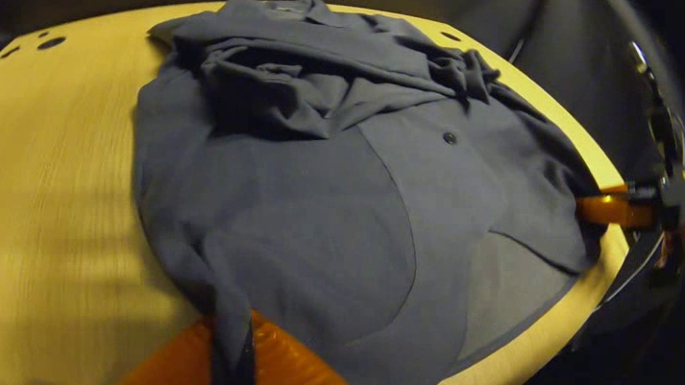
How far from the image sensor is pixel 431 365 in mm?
145

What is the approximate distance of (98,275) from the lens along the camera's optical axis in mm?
120

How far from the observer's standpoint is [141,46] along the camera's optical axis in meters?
0.30

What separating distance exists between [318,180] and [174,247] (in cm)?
10.3

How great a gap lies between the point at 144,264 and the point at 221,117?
139 millimetres

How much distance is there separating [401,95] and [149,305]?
0.29 metres

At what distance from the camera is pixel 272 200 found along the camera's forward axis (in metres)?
0.18

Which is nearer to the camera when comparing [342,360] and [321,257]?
[342,360]

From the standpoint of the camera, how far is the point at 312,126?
227mm

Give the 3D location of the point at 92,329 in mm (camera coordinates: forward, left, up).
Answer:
(101, 116, -82)

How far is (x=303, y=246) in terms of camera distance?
16.9 cm

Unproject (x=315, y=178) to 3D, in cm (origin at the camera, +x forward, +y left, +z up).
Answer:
(20.5, 1.8, 1.1)

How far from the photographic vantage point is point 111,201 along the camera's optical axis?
151 millimetres

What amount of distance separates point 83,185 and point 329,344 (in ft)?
0.62

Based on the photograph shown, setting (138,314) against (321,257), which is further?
(321,257)

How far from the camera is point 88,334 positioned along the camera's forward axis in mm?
98

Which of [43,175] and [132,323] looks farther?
[43,175]

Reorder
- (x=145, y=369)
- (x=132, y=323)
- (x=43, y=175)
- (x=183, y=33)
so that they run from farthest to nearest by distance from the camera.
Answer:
(x=183, y=33) > (x=43, y=175) > (x=132, y=323) > (x=145, y=369)

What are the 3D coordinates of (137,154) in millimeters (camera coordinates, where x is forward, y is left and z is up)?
(177, 140, 32)

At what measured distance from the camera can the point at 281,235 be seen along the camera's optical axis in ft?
0.56

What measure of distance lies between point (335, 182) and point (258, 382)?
0.15 m

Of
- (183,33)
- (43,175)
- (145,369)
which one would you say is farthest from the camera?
(183,33)

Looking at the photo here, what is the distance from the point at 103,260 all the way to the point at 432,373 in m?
0.20
